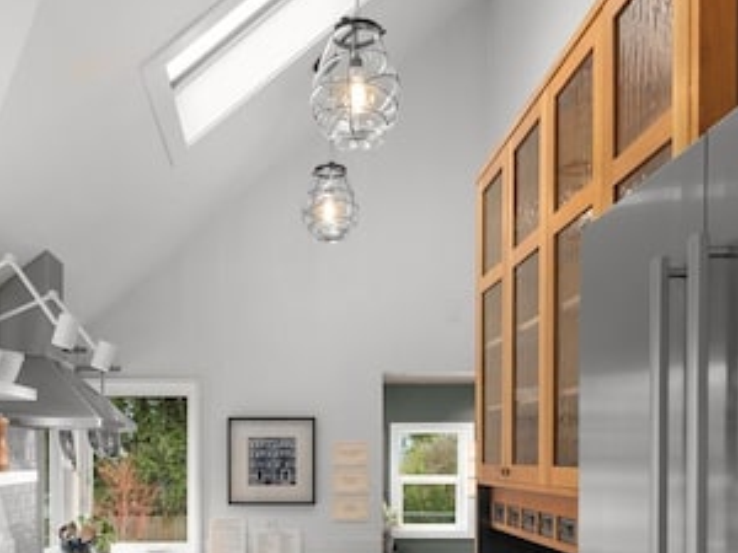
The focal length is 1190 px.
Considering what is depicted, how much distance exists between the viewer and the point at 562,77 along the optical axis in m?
2.89

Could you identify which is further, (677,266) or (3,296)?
(3,296)

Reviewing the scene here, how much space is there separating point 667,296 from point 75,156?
116 inches

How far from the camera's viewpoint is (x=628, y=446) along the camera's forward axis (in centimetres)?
153

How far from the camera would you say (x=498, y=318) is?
376 centimetres

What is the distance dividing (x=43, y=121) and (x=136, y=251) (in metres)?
2.40

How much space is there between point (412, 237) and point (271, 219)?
774 millimetres

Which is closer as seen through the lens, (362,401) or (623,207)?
(623,207)

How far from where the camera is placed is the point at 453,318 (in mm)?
6528

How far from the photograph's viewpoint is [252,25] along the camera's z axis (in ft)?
16.6

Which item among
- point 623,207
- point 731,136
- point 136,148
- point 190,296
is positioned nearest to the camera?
point 731,136

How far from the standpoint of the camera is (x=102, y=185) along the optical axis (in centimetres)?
451

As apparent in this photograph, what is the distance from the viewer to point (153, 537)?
6.44 metres

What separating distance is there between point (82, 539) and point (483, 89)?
3160 millimetres

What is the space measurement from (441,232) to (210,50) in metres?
2.09

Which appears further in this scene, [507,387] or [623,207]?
[507,387]

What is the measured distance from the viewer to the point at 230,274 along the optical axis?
21.3ft

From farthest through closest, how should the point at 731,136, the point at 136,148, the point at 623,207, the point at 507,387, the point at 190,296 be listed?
1. the point at 190,296
2. the point at 136,148
3. the point at 507,387
4. the point at 623,207
5. the point at 731,136

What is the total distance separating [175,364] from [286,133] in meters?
1.41

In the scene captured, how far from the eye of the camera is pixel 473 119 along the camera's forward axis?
21.6 ft

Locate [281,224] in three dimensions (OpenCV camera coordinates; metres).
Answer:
(-0.48, -0.29, 6.55)

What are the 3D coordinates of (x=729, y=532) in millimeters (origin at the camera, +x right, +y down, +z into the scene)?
(332, 237, 1141)

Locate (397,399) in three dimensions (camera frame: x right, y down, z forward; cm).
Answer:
(20, 92, 903)
